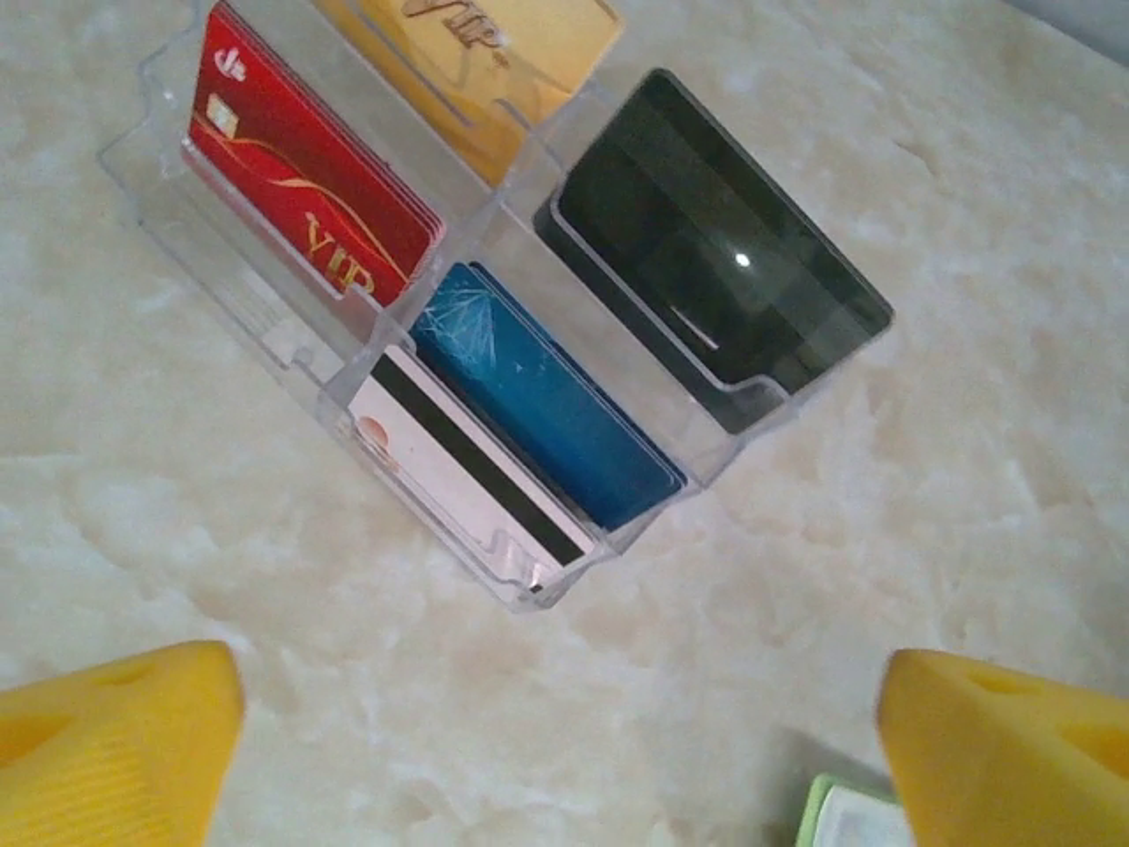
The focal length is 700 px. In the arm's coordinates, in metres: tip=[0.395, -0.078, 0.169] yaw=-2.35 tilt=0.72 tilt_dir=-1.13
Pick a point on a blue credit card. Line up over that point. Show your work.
Blue credit card: pixel (480, 343)
Going straight down, the gripper lands at: (426, 618)
Offset right in the picture ≈ 0.005 m
Offset up in the picture ≈ 0.079 m
Picture right, in the arm's axes = (cos(yaw), sin(yaw)) = (cos(-2.35), sin(-2.35)) = (-0.703, -0.711)
Picture up, in the arm's axes = (-sin(yaw), cos(yaw)) = (0.711, -0.703)
Move = offset right * picture right + offset up * picture up = 0.005 * (-0.703, -0.711) + 0.079 * (0.711, -0.703) = (0.053, -0.059) m
Target = tip + move = (0.395, -0.078) + (0.053, -0.059) = (0.448, -0.137) m
Distance to move = sqrt(0.053^2 + (-0.059)^2) = 0.079 m
Lined up before the move (within 0.02 m)? 0.079 >= 0.02, so no
